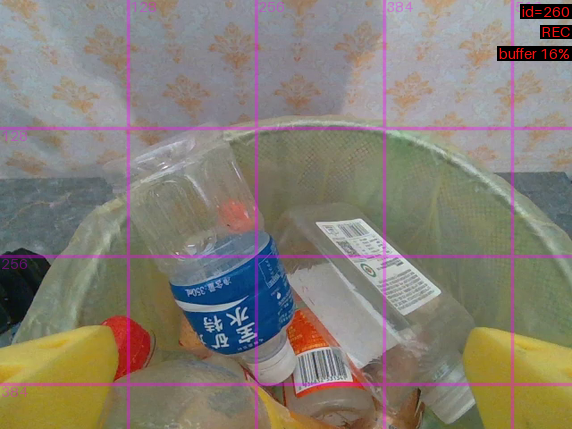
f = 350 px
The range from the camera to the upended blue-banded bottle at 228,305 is 0.177m.
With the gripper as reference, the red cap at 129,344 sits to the left.
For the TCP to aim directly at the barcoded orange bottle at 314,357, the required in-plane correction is 0.016m right and 0.113m down.
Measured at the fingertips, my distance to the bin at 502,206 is 0.179m.
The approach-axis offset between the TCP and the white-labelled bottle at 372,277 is 0.115m.
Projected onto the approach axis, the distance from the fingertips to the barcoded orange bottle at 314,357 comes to 0.094m.
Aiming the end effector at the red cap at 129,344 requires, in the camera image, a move down.
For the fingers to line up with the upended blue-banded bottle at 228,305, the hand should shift 0.032m left.
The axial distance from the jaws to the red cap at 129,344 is 0.050m.
